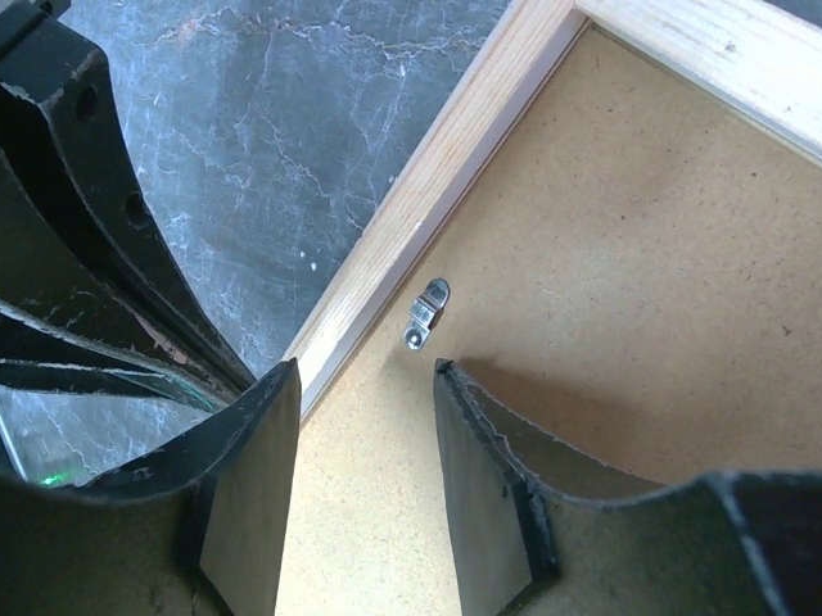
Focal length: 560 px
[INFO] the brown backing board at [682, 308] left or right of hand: Right
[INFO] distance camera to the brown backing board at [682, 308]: 12.0 cm
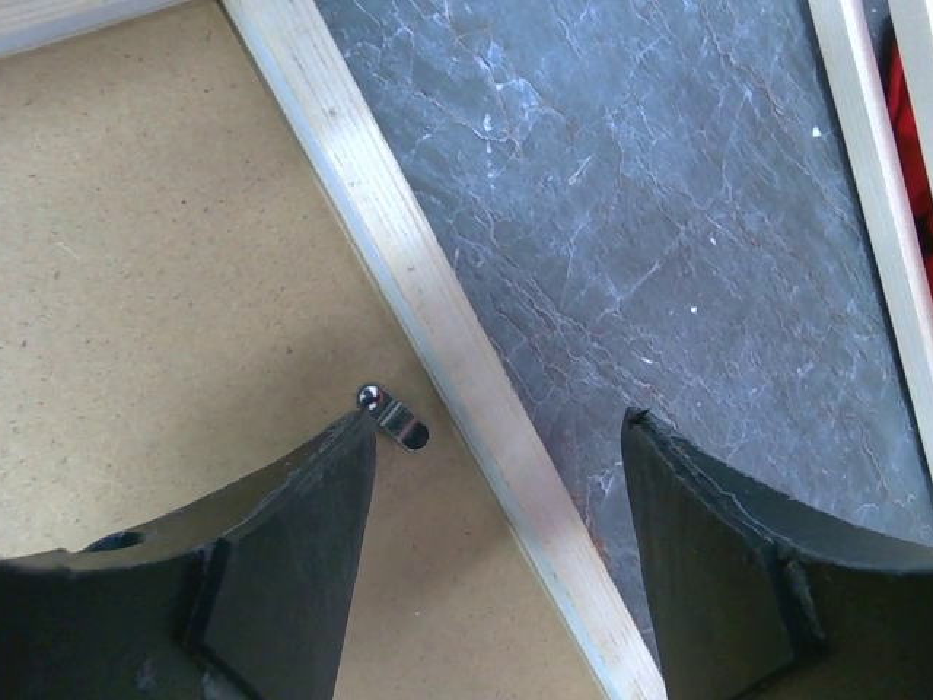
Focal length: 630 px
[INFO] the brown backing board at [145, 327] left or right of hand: Left
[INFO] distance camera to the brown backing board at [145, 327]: 13.1 cm
